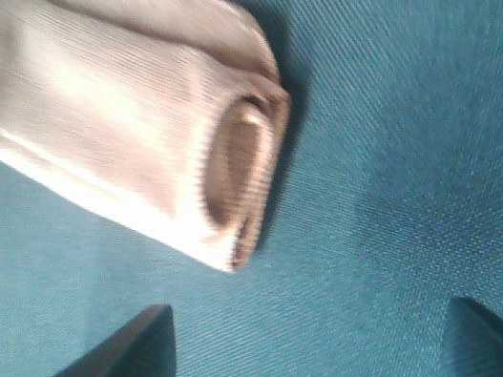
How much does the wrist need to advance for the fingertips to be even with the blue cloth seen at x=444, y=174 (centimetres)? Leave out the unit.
7.3
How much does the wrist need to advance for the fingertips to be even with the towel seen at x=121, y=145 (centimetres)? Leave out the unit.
9.6
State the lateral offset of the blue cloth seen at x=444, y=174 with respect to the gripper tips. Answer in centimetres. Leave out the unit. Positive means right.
5.4
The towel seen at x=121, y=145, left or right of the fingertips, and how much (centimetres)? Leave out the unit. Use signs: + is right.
-7.4
